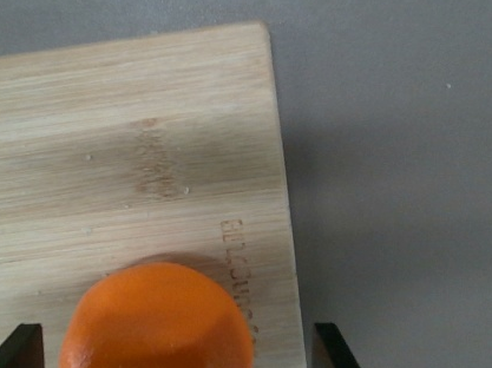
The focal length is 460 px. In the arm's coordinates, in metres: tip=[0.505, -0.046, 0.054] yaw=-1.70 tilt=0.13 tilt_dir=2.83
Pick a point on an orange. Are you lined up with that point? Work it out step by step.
Orange: pixel (158, 350)
Spot straight below the gripper: (179, 333)
Error right in the picture ≈ -0.005 m
Error up in the picture ≈ 0.000 m
Picture right, in the arm's axes = (cos(yaw), sin(yaw)) = (cos(-1.70), sin(-1.70)) = (-0.129, -0.992)
Picture up, in the arm's axes = (-sin(yaw), cos(yaw)) = (0.992, -0.129)
Move = error right · picture right + error up · picture up = -0.005 · (-0.129, -0.992) + 0.000 · (0.992, -0.129) = (0.001, 0.005) m
New position = tip + move = (0.505, -0.046) + (0.001, 0.005) = (0.506, -0.041) m
Distance to move = √(0.001² + 0.005²) = 0.005 m
Lined up (within 0.02 m)? 0.005 < 0.02, so yes
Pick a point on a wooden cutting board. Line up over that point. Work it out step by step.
Wooden cutting board: pixel (4, 179)
Spot straight below the gripper: (179, 333)
Error right in the picture ≈ -0.081 m
Error up in the picture ≈ 0.046 m
Picture right, in the arm's axes = (cos(yaw), sin(yaw)) = (cos(-1.70), sin(-1.70)) = (-0.129, -0.992)
Picture up, in the arm's axes = (-sin(yaw), cos(yaw)) = (0.992, -0.129)
Move = error right · picture right + error up · picture up = -0.081 · (-0.129, -0.992) + 0.046 · (0.992, -0.129) = (0.056, 0.074) m
New position = tip + move = (0.505, -0.046) + (0.056, 0.074) = (0.561, 0.028) m
Distance to move = √(0.056² + 0.074²) = 0.093 m
Lined up to begin with (within 0.02 m)? 0.093 ≥ 0.02, so no
